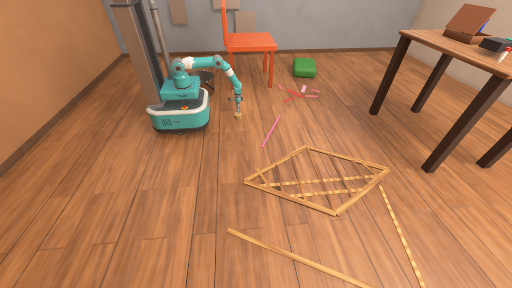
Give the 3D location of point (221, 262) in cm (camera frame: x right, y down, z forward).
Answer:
(-17.2, 58.9, 104.4)

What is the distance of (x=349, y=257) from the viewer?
1.069m

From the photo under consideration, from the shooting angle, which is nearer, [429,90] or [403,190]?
[403,190]

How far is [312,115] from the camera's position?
204.8 cm

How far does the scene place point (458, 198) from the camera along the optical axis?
1345mm

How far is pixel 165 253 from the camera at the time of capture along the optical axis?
3.519 ft

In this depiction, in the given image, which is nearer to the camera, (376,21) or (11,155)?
(11,155)

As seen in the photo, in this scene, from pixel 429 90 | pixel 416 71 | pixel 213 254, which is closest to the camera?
pixel 213 254

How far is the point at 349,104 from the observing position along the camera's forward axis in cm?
221.4

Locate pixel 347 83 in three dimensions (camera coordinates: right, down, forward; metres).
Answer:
(1.131, -0.748, 2.595)

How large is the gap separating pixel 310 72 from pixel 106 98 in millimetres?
2339

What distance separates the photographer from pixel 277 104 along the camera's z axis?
2.196 meters

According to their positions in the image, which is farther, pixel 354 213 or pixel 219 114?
pixel 219 114

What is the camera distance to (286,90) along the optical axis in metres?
2.403

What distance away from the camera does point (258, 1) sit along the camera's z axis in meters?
2.899

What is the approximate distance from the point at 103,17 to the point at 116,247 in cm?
299.9

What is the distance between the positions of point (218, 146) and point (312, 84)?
1516 millimetres

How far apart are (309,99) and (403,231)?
1.495 m

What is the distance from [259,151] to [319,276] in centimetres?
91.0

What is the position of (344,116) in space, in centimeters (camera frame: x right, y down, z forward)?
(86.0, -26.7, 204.1)

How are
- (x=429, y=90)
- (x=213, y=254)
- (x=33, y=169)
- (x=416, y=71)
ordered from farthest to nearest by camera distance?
1. (x=416, y=71)
2. (x=429, y=90)
3. (x=33, y=169)
4. (x=213, y=254)

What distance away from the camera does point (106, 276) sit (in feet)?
3.255

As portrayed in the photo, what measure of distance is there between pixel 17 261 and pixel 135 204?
21.53 inches
